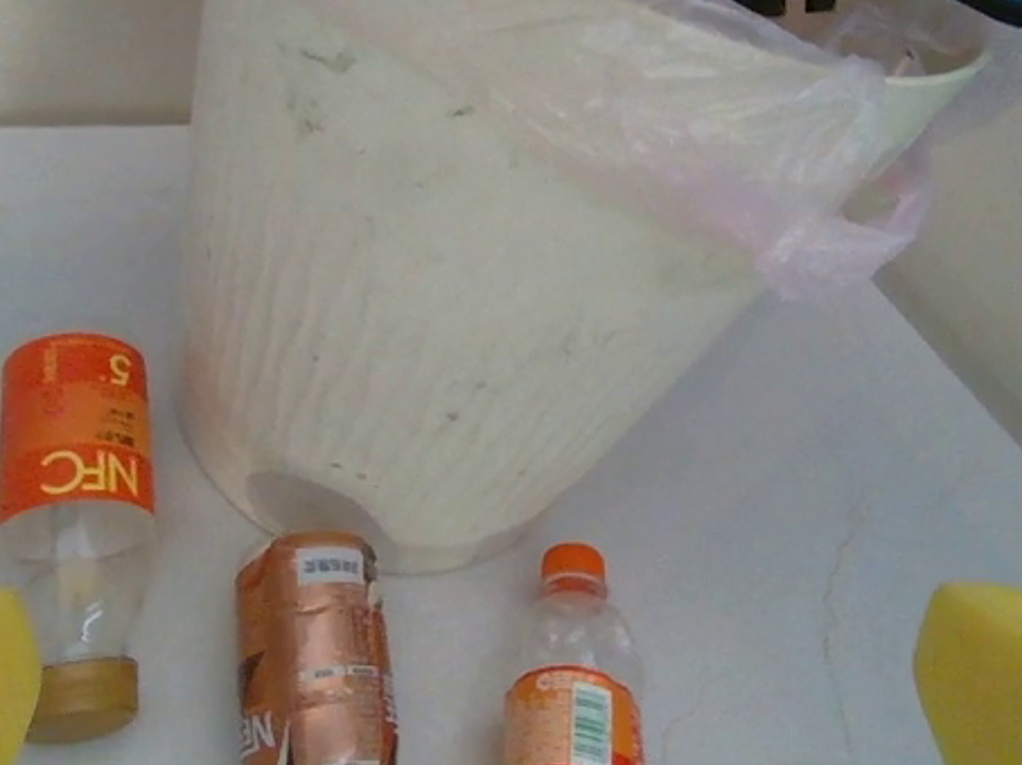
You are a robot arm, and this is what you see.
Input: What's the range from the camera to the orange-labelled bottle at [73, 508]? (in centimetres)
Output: 32.9cm
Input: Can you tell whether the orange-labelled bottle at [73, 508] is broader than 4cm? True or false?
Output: true
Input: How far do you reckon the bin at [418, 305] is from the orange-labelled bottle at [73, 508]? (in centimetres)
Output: 16.2cm
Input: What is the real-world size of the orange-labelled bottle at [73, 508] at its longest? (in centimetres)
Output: 15.2cm
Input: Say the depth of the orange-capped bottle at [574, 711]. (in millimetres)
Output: 336mm
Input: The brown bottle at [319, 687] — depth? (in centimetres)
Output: 31.0cm
